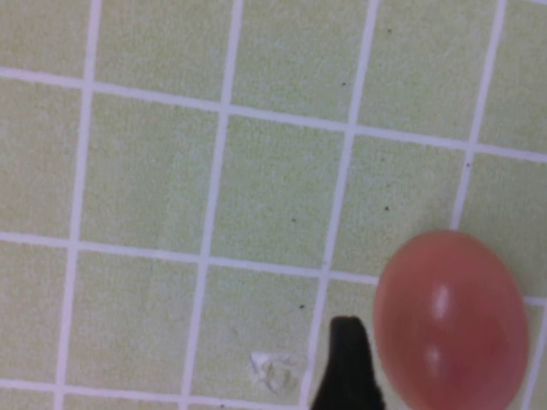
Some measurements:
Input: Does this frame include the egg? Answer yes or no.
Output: yes
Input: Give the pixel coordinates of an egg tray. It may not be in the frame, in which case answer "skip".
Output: skip
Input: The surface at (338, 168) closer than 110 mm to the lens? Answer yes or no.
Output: no
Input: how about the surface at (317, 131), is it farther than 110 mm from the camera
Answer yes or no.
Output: yes
